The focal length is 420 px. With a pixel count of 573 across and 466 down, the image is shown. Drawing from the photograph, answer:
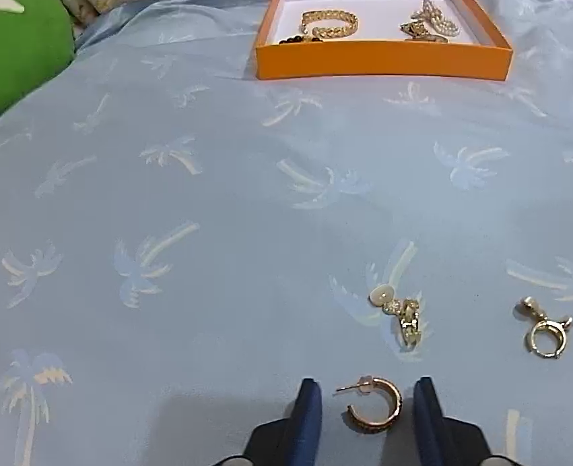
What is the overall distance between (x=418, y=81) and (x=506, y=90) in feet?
0.233

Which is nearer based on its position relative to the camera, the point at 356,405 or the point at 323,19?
the point at 356,405

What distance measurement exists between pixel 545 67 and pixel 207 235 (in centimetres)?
32.7

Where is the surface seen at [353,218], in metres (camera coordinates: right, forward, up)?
(0.030, 0.185, 0.007)

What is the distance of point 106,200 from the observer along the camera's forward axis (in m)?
0.224

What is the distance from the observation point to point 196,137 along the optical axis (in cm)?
26.0

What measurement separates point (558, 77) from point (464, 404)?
324 mm

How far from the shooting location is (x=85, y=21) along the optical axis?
21.00 inches

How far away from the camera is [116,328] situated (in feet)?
0.515

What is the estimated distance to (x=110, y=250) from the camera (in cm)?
19.2

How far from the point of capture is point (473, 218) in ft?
0.581

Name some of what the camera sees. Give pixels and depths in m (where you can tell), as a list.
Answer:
- orange tray (384, 61): 0.301 m
- bed (162, 220): 0.202 m
- gold hoop earring (374, 406)

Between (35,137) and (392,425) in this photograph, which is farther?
(35,137)

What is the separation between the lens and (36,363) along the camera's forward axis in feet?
0.488

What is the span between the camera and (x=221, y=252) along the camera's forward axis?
0.180 m

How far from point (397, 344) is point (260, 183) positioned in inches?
4.46

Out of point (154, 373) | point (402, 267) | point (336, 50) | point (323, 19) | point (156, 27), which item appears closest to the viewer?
point (154, 373)

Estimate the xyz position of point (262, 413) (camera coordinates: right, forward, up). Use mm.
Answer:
(-9, 124, -57)
